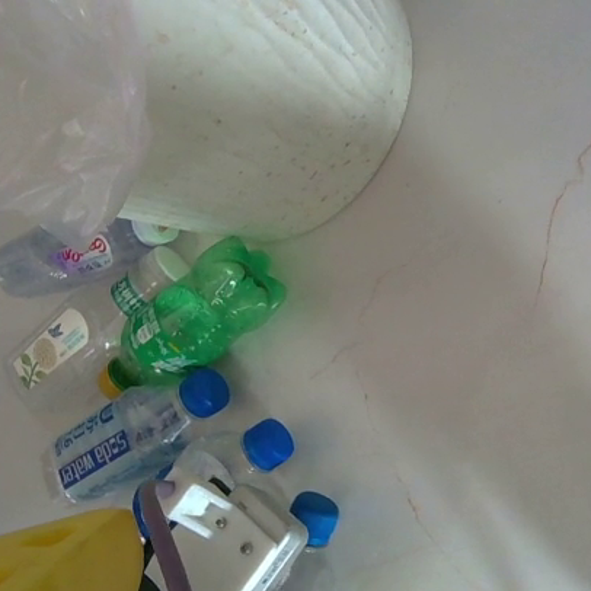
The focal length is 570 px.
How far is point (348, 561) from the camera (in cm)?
37.4
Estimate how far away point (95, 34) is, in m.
0.171
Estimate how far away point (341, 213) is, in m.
0.389
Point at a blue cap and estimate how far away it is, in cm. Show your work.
Location: (310, 508)
Endpoints: (305, 492), (329, 540)
Span in the image = √((329 - 305)² + (540 - 492)²) = 54 px
Actual span ≈ 3.2 cm
Distance = focal length · actual span / span in the image = 570 · 3.2 / 54 = 33.8 cm
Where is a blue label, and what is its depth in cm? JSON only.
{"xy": [109, 450], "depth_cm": 39.6}
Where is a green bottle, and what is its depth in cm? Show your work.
Location: (229, 294)
Endpoints: (164, 289), (222, 354)
Span in the image = √((222 - 164)² + (354 - 289)²) = 87 px
Actual span ≈ 5.8 cm
Distance = focal length · actual span / span in the image = 570 · 5.8 / 87 = 38.0 cm
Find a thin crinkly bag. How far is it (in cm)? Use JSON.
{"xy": [29, 124], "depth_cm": 17.6}
